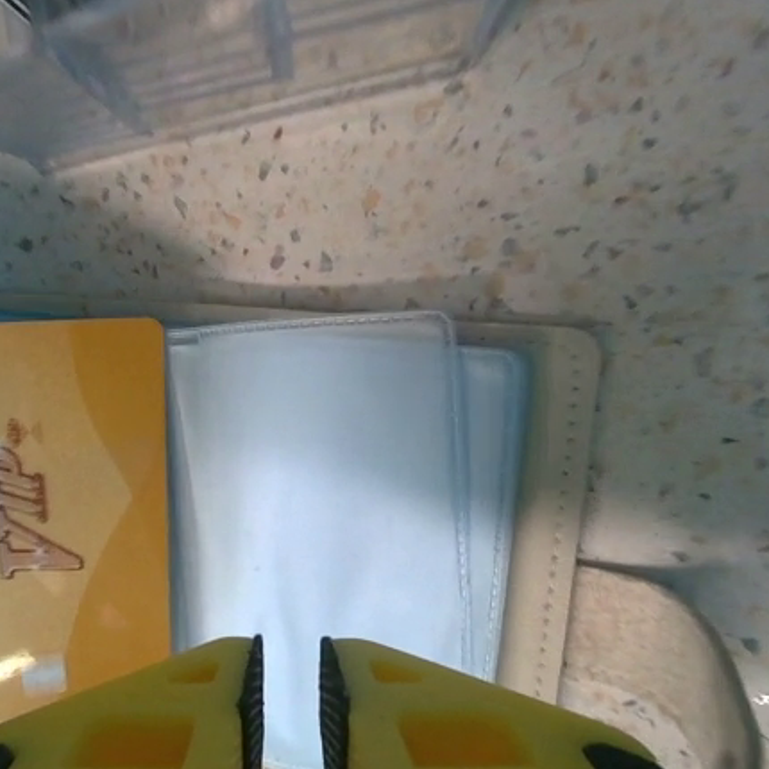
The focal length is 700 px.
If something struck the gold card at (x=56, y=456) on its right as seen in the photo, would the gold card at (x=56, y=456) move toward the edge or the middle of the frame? the edge
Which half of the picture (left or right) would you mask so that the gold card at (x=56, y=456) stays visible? right
